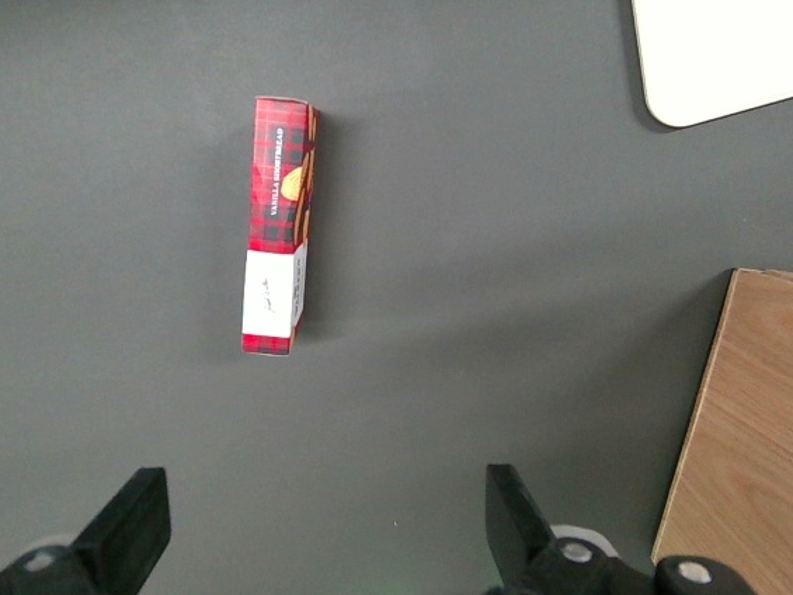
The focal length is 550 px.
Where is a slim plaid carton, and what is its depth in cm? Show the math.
Location: (285, 119)
Edge pixels: (271, 354), (287, 99)
Size in the image = √((287 − 271)² + (354 − 99)²) = 256 px
Real size ≈ 21.0 cm
Depth = focal length × real size ÷ size in the image = 550 × 21.0 ÷ 256 = 45.1 cm
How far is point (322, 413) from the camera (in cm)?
59.6
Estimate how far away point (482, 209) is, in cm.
53.6
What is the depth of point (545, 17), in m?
0.490
